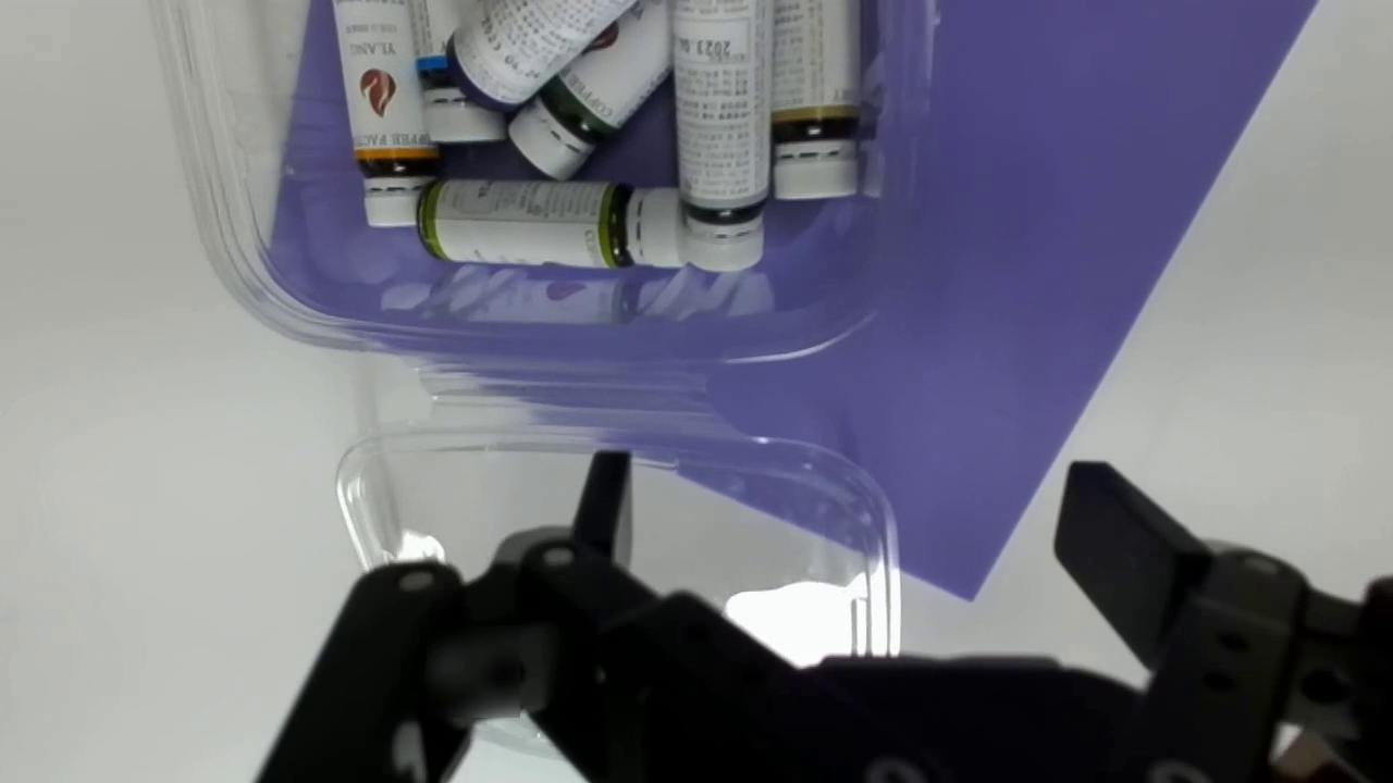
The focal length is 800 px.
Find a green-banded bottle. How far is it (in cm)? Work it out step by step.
Location: (521, 222)
Edges: (552, 265), (553, 182)
Size in pixels = sqrt((553 - 552)^2 + (265 - 182)^2) = 83 px
Physical size: about 2.3 cm
Distance from the camera = focal length * physical size / size in pixels = 800 * 2.3 / 83 = 22.2 cm
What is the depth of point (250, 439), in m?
0.308
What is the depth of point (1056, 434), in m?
0.229
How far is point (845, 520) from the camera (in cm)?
25.4
